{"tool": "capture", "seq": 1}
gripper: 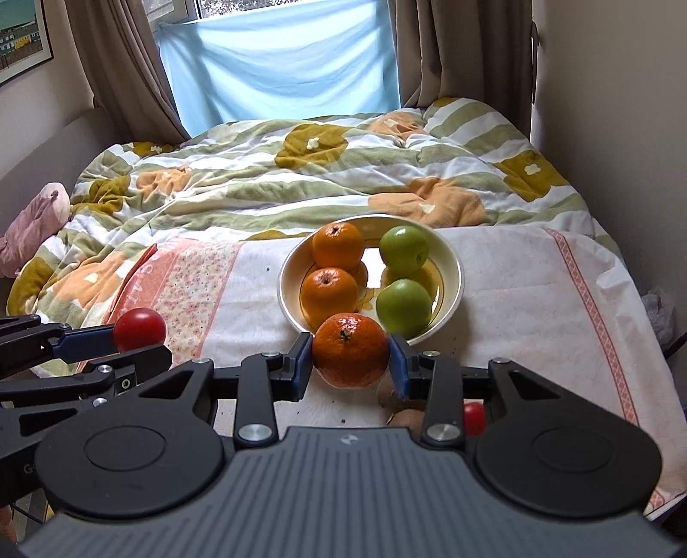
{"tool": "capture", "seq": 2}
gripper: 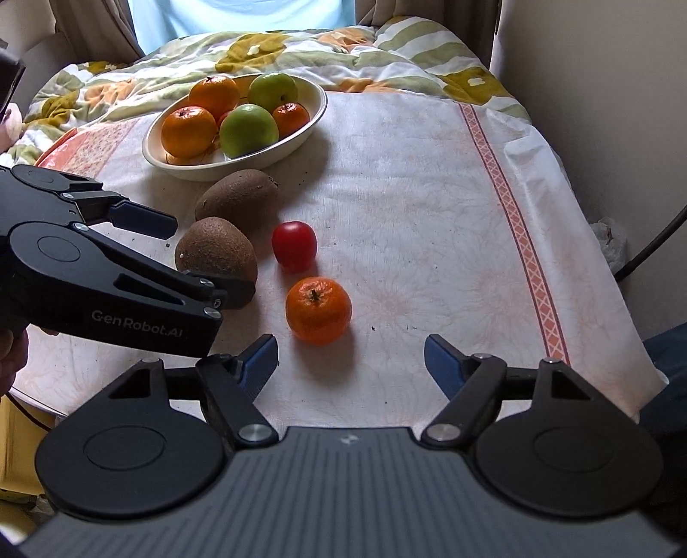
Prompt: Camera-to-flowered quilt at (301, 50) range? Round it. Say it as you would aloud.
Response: seventy-seven centimetres

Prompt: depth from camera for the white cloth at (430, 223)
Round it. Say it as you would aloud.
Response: twenty-four centimetres

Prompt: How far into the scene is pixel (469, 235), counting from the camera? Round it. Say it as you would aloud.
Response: twenty-four centimetres

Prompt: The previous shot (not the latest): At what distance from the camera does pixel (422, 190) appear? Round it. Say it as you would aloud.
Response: eighty-one centimetres

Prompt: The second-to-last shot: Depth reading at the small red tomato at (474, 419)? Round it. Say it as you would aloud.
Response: twenty centimetres

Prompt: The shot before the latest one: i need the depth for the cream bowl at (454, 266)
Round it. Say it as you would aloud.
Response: thirty-four centimetres

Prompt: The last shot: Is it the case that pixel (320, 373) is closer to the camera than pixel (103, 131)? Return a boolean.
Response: true

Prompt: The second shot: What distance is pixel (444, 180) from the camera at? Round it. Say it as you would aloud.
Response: twenty-seven centimetres

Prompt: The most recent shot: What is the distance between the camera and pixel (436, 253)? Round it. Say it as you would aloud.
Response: twenty-three centimetres

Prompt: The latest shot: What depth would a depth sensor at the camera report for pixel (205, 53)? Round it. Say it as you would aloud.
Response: ninety-one centimetres

